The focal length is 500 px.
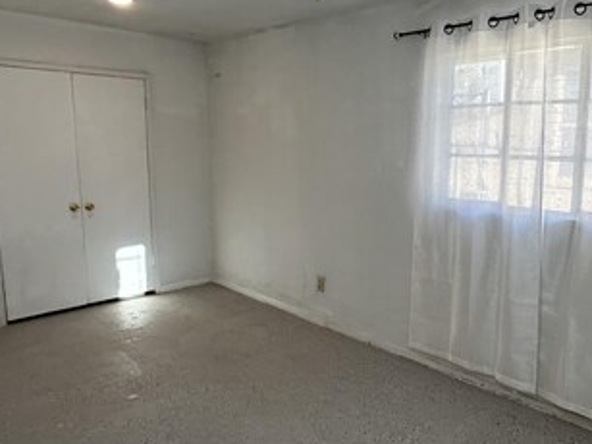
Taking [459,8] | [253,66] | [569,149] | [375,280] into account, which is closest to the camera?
[569,149]

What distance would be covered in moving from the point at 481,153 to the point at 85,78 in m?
3.07

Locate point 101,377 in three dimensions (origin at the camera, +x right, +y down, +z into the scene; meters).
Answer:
(-1.10, 0.90, 3.08)

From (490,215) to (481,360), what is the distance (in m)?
0.83

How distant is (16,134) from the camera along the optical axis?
3839 millimetres

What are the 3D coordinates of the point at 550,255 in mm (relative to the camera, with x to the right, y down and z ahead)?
(1277, 167, 2341)

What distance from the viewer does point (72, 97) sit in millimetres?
4020

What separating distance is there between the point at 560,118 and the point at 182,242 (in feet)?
11.4

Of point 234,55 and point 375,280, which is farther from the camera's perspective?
point 234,55

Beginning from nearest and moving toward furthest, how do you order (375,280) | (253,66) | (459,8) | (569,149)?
1. (569,149)
2. (459,8)
3. (375,280)
4. (253,66)

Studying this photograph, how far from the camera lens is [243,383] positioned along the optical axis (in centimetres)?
293

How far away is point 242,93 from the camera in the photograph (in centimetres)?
430

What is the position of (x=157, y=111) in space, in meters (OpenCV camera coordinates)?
(-1.14, -0.95, 4.44)

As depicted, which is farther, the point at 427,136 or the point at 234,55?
the point at 234,55

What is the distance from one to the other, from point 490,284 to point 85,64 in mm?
3385

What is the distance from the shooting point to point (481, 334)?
269 centimetres

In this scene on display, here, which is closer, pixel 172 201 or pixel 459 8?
pixel 459 8

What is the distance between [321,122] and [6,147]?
2.23 metres

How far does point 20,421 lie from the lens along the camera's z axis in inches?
103

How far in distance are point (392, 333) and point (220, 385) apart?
113 cm

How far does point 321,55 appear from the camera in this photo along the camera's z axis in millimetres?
3517

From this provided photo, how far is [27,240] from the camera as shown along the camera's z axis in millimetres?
3976

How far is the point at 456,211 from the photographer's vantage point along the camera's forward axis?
2716mm
